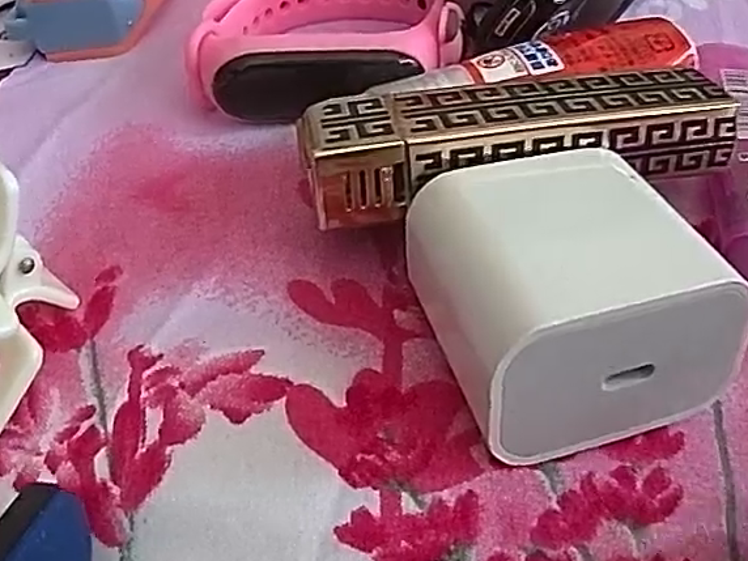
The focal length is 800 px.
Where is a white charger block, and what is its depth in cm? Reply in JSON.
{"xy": [587, 321], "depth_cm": 10.2}
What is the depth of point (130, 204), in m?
0.15
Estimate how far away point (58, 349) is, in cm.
12.9
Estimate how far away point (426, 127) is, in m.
0.13
